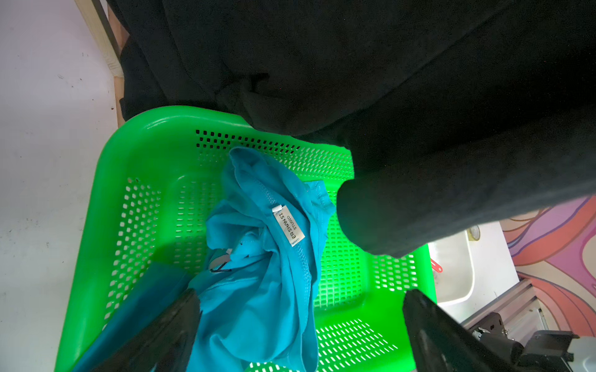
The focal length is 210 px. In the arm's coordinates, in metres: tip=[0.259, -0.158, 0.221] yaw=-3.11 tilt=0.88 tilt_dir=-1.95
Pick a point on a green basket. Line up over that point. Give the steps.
Green basket: pixel (145, 145)
Going straight down, the gripper lands at: (242, 276)
Offset right in the image ≈ -0.099 m
Offset up in the image ≈ 0.109 m
Image right, in the arm's axes = (cos(yaw), sin(yaw)) = (cos(-3.11), sin(-3.11)) = (-1.000, -0.032)
Image up, in the arm's axes = (-sin(yaw), cos(yaw)) = (0.032, -1.000)
Move = offset right × image right + offset up × image up = -0.099 × (-1.000, -0.032) + 0.109 × (0.032, -1.000) = (0.102, -0.106) m
Target = tip + move = (0.259, -0.158) + (0.102, -0.106) = (0.361, -0.264) m
Length of the move = √(0.102² + (-0.106)²) = 0.147 m
Lined up already (within 0.02 m)? 0.147 ≥ 0.02, so no
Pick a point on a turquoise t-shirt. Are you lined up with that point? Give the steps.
Turquoise t-shirt: pixel (268, 257)
Going straight down, the gripper lands at: (242, 276)
Offset right in the image ≈ 0.023 m
Offset up in the image ≈ 0.016 m
Image right, in the arm's axes = (cos(yaw), sin(yaw)) = (cos(-3.11), sin(-3.11)) = (-1.000, -0.032)
Image up, in the arm's axes = (-sin(yaw), cos(yaw)) = (0.032, -1.000)
Move = offset right × image right + offset up × image up = 0.023 × (-1.000, -0.032) + 0.016 × (0.032, -1.000) = (-0.022, -0.017) m
Target = tip + move = (0.259, -0.158) + (-0.022, -0.017) = (0.237, -0.175) m
Length of the move = √((-0.022)² + (-0.017)²) = 0.028 m
Lined up (within 0.02 m)? 0.028 ≥ 0.02, so no
